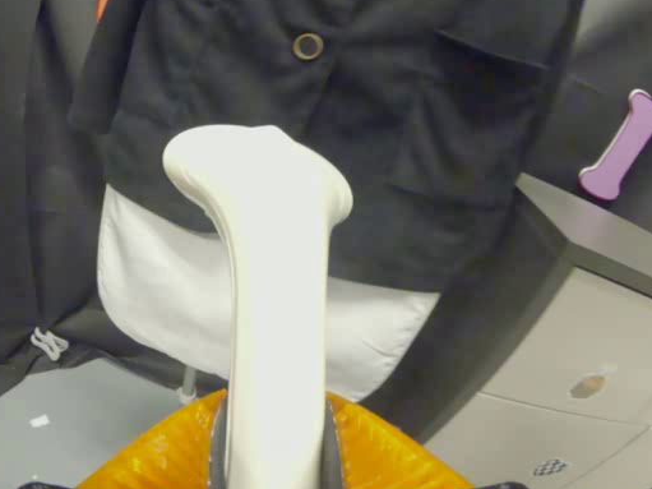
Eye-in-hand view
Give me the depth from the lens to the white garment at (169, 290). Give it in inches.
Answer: 15.0 inches
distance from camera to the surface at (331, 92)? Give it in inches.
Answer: 12.2 inches
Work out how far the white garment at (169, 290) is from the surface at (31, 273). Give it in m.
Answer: 1.022 meters
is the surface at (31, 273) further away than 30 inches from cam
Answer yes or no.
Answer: Yes
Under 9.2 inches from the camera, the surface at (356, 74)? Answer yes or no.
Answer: No
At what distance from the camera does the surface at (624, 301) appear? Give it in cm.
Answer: 26.4 centimeters
